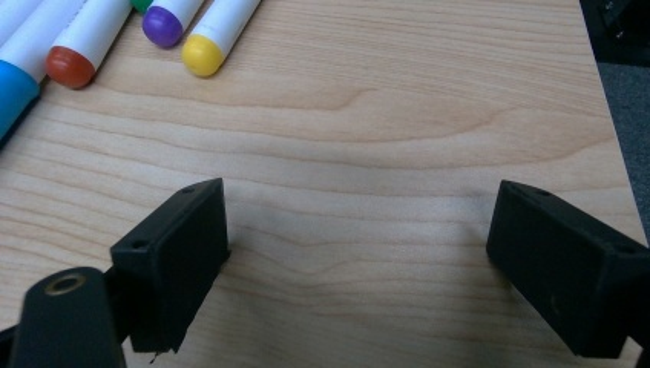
Operator: Report the point-to-point distance between pixel (563, 276) and pixel (558, 55). (in millimetres) Reply in plain English.
Robot: 117 millimetres or so.
Operator: What's the camera depth reading for pixel (299, 151) in millimetres? Reply in plain English.
Robot: Close to 120 millimetres.
Operator: How much further from the lens than pixel (540, 221) is pixel (397, 209) in millimetres? Reply in plain English.
Robot: Depth difference is 38 millimetres.
